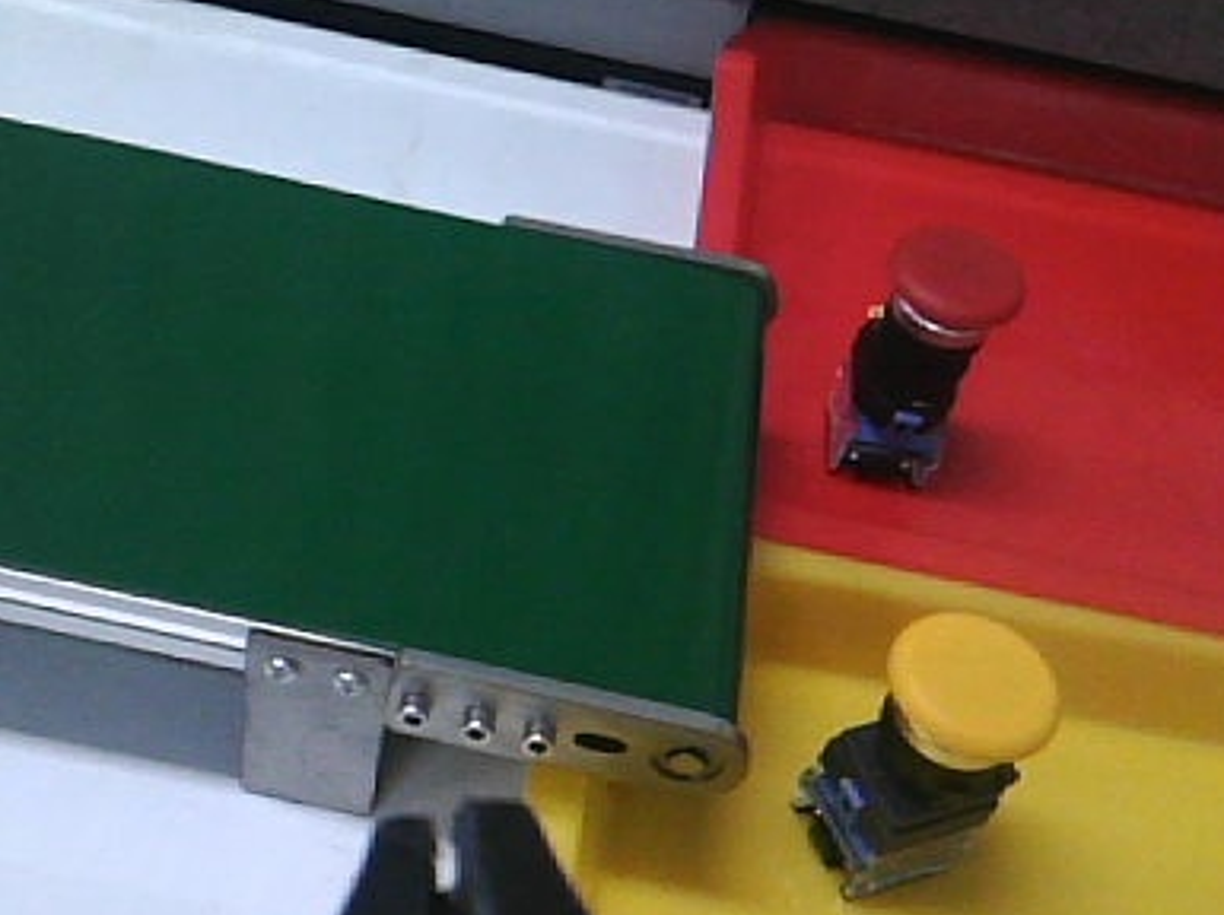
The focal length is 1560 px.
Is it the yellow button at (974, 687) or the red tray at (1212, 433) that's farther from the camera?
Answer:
the red tray
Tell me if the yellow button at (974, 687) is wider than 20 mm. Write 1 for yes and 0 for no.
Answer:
1
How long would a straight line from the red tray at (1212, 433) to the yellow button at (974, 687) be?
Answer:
0.222 m
